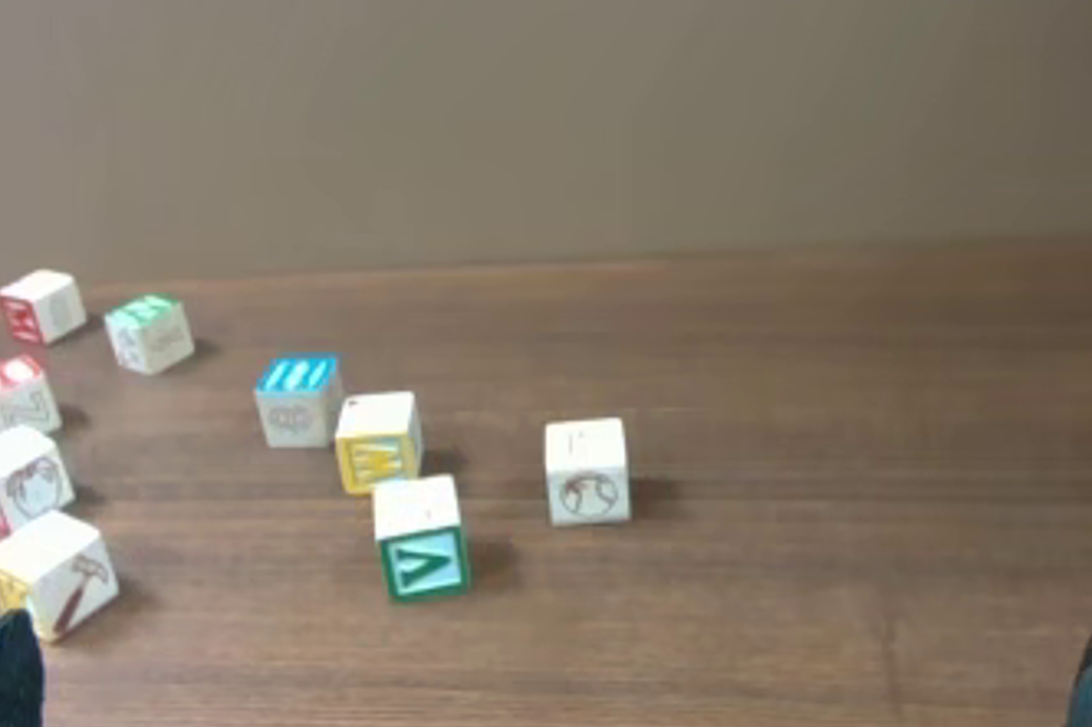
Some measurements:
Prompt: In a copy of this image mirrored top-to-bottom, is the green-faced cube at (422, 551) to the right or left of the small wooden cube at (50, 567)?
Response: right

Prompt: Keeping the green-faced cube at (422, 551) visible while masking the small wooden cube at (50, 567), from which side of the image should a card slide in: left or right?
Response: left

